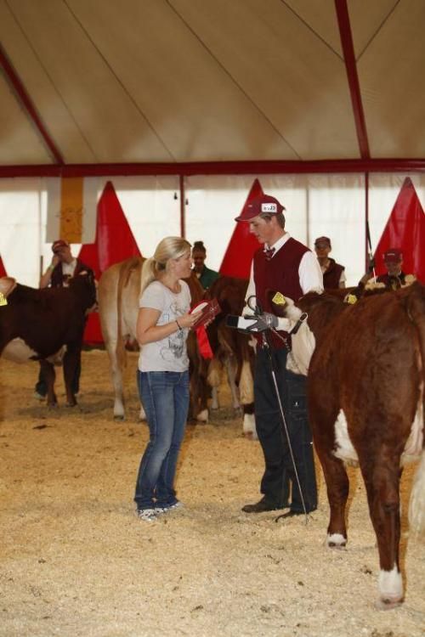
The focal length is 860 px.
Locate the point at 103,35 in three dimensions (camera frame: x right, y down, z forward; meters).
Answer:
(-1.44, -3.73, 11.27)

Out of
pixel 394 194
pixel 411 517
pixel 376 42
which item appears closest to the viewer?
pixel 411 517

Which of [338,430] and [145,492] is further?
[145,492]

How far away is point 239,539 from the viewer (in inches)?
184

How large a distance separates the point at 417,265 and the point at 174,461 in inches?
363

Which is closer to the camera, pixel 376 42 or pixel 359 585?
pixel 359 585

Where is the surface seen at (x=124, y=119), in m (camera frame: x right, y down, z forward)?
(-1.32, -2.99, 12.85)

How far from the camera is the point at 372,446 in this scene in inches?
138

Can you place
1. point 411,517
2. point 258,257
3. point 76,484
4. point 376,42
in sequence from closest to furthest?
point 411,517
point 258,257
point 76,484
point 376,42

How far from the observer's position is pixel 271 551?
4.45 metres

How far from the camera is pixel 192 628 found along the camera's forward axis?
11.5ft

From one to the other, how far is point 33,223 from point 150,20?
4.70 metres

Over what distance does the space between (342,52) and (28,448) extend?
6.17 meters

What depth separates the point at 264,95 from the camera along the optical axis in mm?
11773

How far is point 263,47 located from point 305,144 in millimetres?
2415

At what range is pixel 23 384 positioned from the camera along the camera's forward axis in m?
11.1

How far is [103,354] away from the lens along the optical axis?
14.0 metres

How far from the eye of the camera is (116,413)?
8.60 metres

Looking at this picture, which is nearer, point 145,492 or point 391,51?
point 145,492

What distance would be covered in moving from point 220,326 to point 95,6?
4901 millimetres

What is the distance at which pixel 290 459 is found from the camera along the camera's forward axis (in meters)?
5.03

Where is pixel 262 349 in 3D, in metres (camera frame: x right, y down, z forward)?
(0.29, 0.18, 5.07)

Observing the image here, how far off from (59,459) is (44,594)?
118 inches
